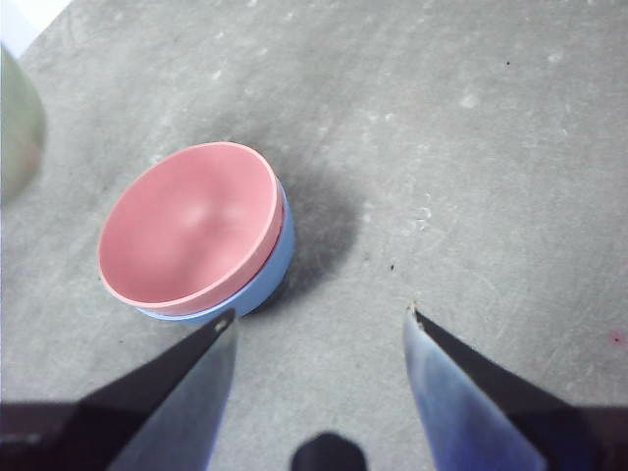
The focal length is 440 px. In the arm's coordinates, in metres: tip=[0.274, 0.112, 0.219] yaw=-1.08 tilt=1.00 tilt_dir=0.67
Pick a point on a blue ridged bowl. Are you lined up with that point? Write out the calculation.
Blue ridged bowl: at (270, 270)
Going straight down, the gripper lands at: (398, 442)
Error right in the picture ≈ -0.073 m
Error up in the picture ≈ 0.101 m
Picture right, in the arm's axes = (cos(yaw), sin(yaw)) = (cos(-1.08), sin(-1.08)) = (0.471, -0.882)
Picture up, in the arm's axes = (-sin(yaw), cos(yaw)) = (0.882, 0.471)
Move = error right × picture right + error up × picture up = -0.073 × (0.471, -0.882) + 0.101 × (0.882, 0.471) = (0.055, 0.112) m
New position = tip + move = (0.274, 0.112) + (0.055, 0.112) = (0.329, 0.224) m
Length of the move = √(0.055² + 0.112²) = 0.125 m
Lined up (within 0.02 m)? 0.125 ≥ 0.02, so no
